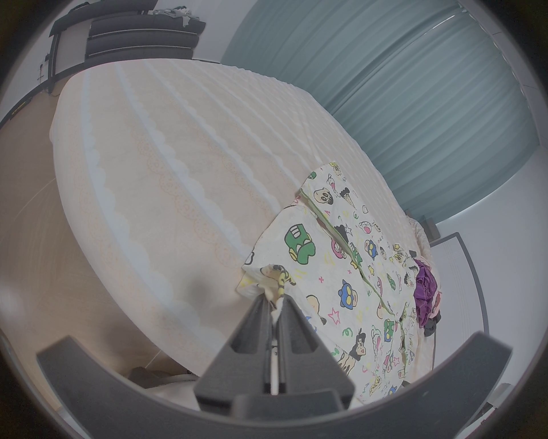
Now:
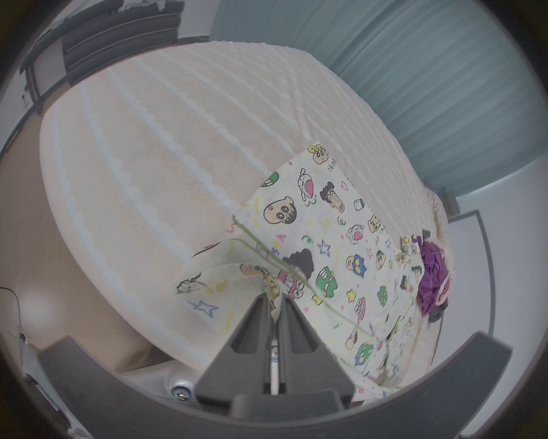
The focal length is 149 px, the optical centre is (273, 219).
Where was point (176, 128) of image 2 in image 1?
[218, 126]
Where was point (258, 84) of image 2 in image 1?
[277, 111]
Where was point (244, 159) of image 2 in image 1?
[277, 165]
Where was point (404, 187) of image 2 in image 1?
[391, 212]
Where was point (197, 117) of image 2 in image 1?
[235, 123]
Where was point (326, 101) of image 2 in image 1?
[326, 135]
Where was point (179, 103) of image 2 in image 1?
[218, 108]
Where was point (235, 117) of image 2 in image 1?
[265, 132]
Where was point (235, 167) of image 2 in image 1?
[271, 169]
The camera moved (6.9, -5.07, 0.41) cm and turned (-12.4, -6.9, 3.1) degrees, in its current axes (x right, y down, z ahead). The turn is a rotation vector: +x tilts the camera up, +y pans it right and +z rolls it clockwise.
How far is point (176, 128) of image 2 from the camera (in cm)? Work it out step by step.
In image 1: (218, 126)
Lens distortion: too large to triangulate
Depth ≈ 17.2 cm
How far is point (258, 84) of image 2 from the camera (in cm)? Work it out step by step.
In image 1: (277, 111)
Lens distortion: too large to triangulate
Depth ≈ 28.7 cm
